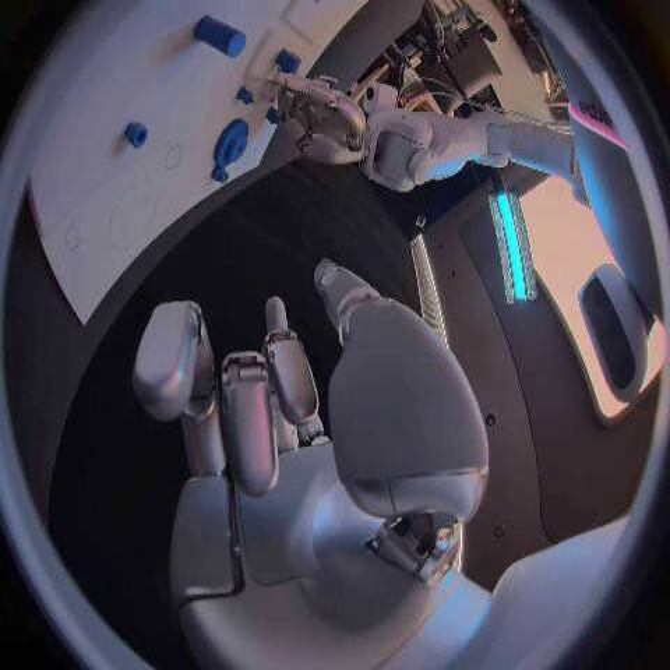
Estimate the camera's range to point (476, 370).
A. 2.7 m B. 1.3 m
B. 1.3 m

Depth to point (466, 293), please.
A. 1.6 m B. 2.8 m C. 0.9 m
A. 1.6 m

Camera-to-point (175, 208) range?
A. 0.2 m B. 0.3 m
A. 0.2 m

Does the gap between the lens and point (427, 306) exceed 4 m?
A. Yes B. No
B. No

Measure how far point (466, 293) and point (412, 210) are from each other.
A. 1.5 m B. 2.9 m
A. 1.5 m

